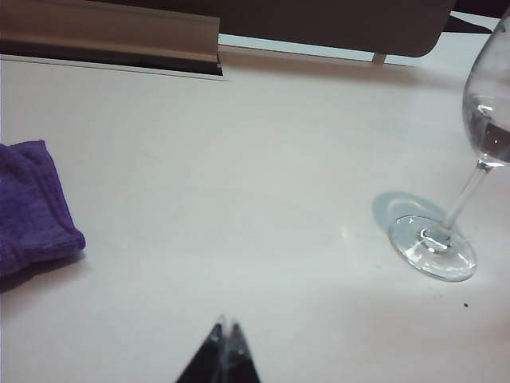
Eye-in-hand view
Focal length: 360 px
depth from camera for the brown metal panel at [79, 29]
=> 53.6 centimeters
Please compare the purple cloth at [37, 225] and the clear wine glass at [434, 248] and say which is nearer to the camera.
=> the purple cloth
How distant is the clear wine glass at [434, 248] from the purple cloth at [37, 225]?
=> 30.6 centimeters
